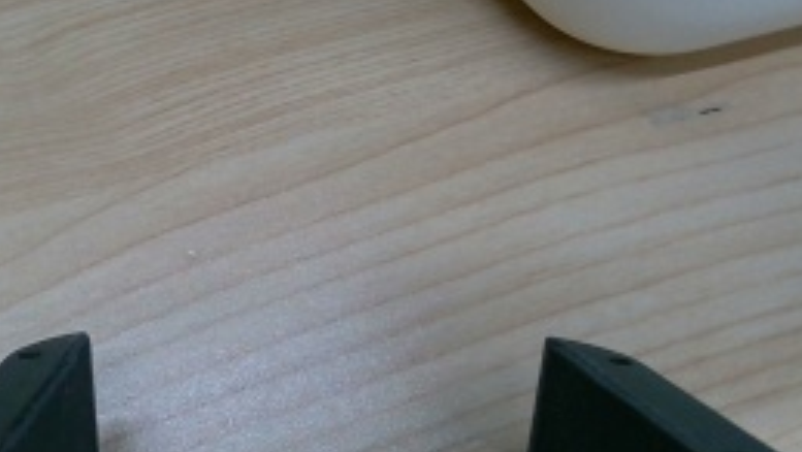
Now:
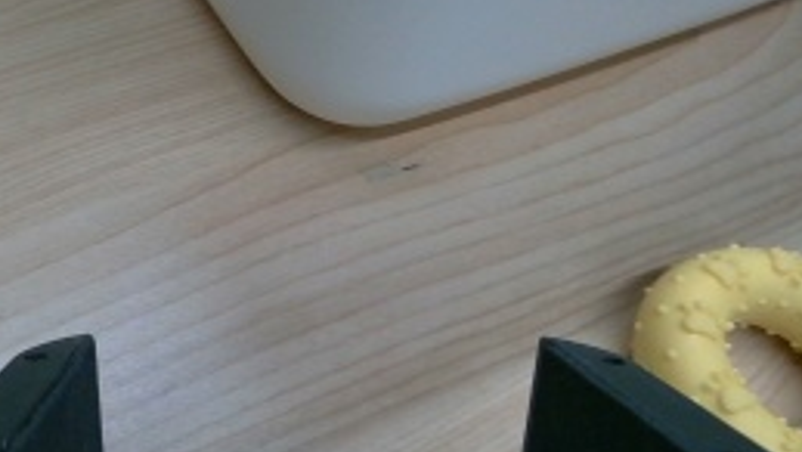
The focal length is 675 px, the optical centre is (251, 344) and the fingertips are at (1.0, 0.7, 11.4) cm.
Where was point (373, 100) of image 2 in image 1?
[660, 23]
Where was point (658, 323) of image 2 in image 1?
out of view
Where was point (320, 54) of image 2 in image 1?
out of view
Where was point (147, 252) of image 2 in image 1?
[377, 193]
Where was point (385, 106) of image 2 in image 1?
[676, 31]
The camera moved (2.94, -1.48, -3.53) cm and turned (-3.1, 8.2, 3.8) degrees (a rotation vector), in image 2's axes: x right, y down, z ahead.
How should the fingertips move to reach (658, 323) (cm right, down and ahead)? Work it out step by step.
Match in image 1: out of view, so can't triangulate
Depth: about 15.5 cm
Right of the camera = (x - centre x) * depth / focal length = (658 - 251) * 15.5 / 675 = 9.3 cm
Down from the camera = (y - centre y) * depth / focal length = (323 - 344) * 15.5 / 675 = -0.5 cm
From the fingertips = (right, down, depth) - fingertips = (9.3, -0.5, 15.5) - (1.0, 0.7, 11.4) = (8.3, -1.2, 4.1) cm
Would closing now pinch that exact spot? no
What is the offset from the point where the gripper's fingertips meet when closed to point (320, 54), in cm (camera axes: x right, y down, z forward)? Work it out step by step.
Match in image 1: out of view, so can't triangulate
Depth: about 16.5 cm
Right of the camera = (x - centre x) * depth / focal length = (320 - 251) * 16.5 / 675 = 1.7 cm
Down from the camera = (y - centre y) * depth / focal length = (54 - 344) * 16.5 / 675 = -7.1 cm
From the fingertips = (right, down, depth) - fingertips = (1.7, -7.1, 16.5) - (1.0, 0.7, 11.4) = (0.7, -7.8, 5.1) cm
Would closing now pinch that exact spot? no
